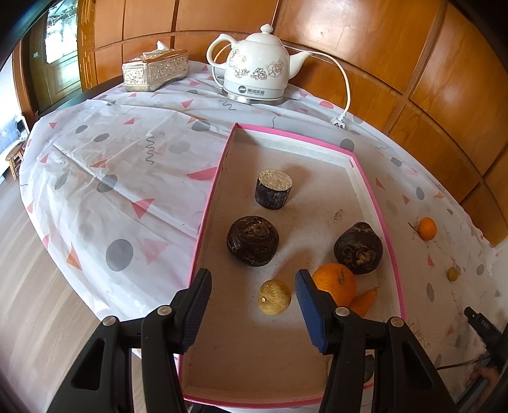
Operator: Suppose one were moved onto the camera's line of sight to the other, both keeping their distances. Which of the white kettle or the tan round fruit at (x=274, y=297) would do the blocking?
Robot: The tan round fruit.
Operator: To push the white kettle away from the orange wedge, which side of the white kettle does my hand go on, right or left, from the camera's view?
Robot: Right.
Operator: For someone opposite the camera, to bring the white kettle closer to the orange wedge, should I say move it to your right or left?
Robot: Left.
Operator: If an editor dragged the two together until they overlapped, respecting occlusion by depth, which of the orange wedge or the white kettle would get covered?
Robot: The white kettle.
Operator: Measuring distance in pixels from the image's bottom edge, which of the tan round fruit at (x=274, y=297) or the white kettle is closer?
Robot: The tan round fruit.
Operator: Looking at this photo directly, which side of the picture is the silver tissue box at (x=155, y=69) on, right or left?
Robot: Left.
